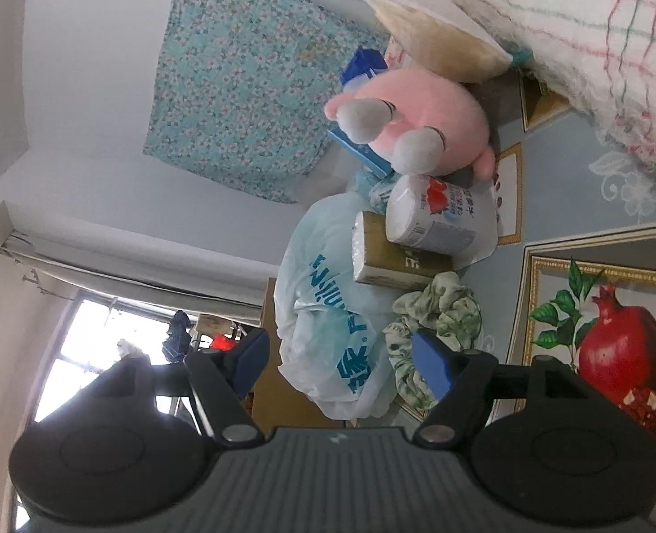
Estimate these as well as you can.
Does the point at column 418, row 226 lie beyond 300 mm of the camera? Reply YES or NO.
NO
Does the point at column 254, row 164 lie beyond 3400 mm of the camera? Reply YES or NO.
NO
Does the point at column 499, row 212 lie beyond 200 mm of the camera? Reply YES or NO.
NO
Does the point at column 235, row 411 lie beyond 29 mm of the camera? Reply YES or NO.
YES
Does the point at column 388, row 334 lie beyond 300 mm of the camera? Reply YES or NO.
NO
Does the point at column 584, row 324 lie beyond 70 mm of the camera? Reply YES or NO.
YES
